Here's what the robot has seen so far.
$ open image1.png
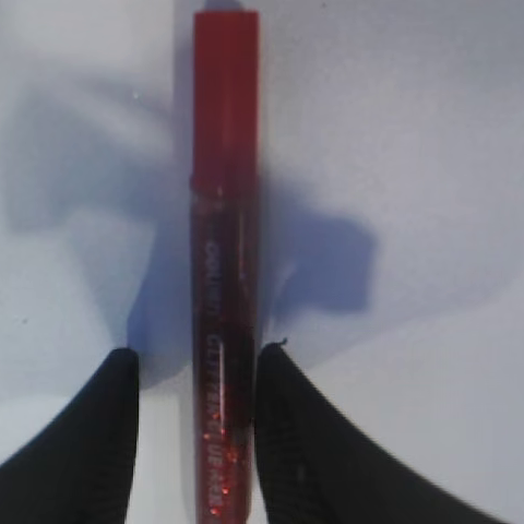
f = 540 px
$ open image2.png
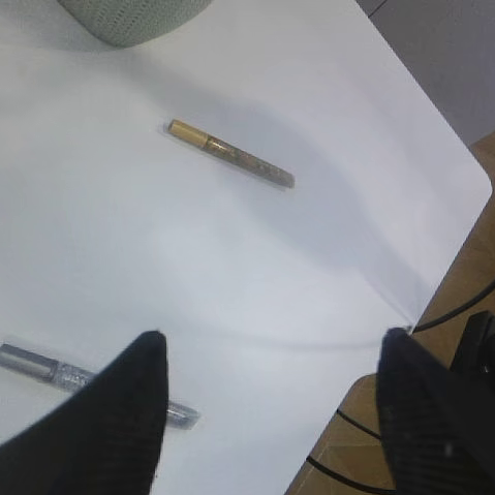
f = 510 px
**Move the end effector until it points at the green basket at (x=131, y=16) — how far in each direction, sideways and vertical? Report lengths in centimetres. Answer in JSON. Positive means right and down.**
{"right_cm": -10.6, "down_cm": -8.6}

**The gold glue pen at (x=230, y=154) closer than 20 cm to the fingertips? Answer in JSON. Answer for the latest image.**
{"result": false}

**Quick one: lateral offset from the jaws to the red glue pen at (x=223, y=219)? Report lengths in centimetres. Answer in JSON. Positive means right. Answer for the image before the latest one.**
{"right_cm": 0.5}

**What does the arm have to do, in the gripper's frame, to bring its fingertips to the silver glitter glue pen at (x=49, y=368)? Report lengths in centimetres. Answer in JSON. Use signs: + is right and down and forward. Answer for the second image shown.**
{"right_cm": -12.7, "down_cm": 10.6, "forward_cm": 14.4}

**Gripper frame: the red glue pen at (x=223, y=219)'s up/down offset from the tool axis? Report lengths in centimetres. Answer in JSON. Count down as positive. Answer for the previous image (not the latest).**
{"down_cm": -4.1}

